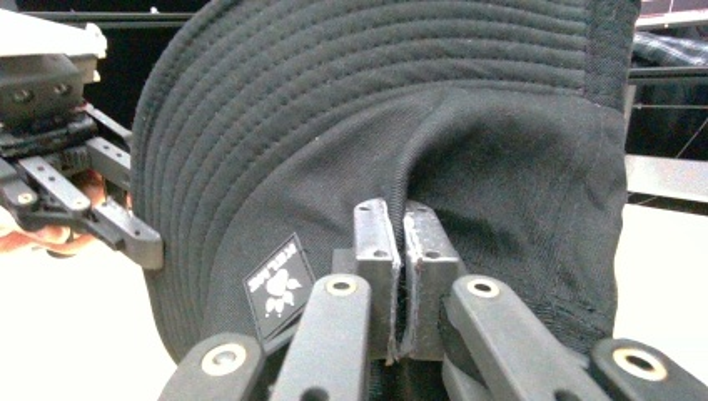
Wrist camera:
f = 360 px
How far does the camera sit from the spot at x=426, y=366?
Answer: approximately 3.3 in
Between the spot at x=396, y=45 and the spot at x=217, y=161, how far is it?
Answer: approximately 3.4 in
Distance, the spot at x=359, y=246 to the spot at x=573, y=157?
Answer: approximately 3.4 in
i need the depth for the spot at x=575, y=218
Answer: approximately 4.8 in
How far from the camera would you say the spot at x=217, y=161 is?
Answer: approximately 6.0 in
I'd like the distance from the camera to the spot at x=359, y=246.
Answer: approximately 3.2 in
